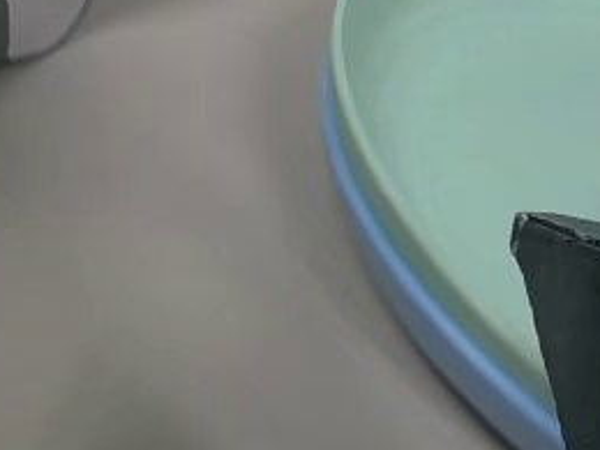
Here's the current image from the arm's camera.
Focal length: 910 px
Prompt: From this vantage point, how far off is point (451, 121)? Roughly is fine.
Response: 0.22 meters

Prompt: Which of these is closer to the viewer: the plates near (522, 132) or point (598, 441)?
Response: point (598, 441)

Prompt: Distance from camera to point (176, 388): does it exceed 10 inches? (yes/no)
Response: no

